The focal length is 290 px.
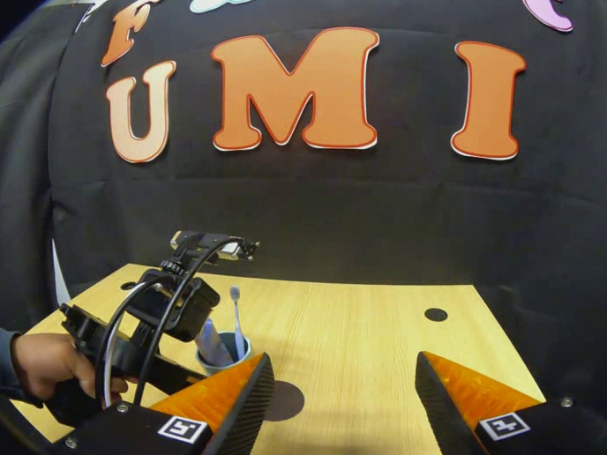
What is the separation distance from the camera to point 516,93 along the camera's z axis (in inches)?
15.96

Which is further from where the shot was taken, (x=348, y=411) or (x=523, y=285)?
(x=523, y=285)

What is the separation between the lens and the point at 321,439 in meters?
0.248

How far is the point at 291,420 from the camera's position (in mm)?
285

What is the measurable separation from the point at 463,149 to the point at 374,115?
20.1 cm

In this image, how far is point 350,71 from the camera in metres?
0.497

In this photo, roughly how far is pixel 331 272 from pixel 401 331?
0.262m

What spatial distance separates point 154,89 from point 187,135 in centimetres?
21.4

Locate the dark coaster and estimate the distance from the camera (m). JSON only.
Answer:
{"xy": [288, 400], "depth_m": 0.322}

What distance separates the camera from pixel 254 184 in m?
0.652

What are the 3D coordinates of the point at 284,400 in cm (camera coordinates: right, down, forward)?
(-3.5, 27.0, 32.3)

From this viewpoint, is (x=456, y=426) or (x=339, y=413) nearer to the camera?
(x=456, y=426)

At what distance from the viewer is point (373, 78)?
49.2 centimetres

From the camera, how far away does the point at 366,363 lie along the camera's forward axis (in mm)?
393

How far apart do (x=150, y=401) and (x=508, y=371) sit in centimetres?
57.2

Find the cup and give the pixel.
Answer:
[229,352]

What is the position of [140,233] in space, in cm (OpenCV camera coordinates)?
(-52.8, 1.5, 80.6)

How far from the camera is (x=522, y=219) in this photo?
502 mm

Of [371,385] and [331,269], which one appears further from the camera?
[331,269]
